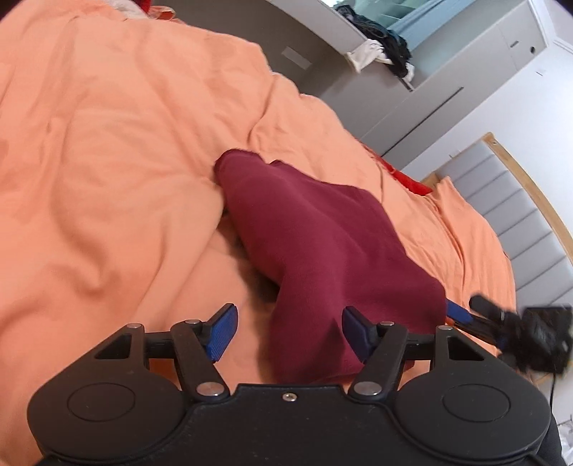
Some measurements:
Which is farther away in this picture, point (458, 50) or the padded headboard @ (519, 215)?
Point (458, 50)
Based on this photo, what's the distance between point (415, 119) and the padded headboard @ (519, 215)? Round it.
Around 44in
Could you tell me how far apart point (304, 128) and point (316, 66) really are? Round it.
Around 72in
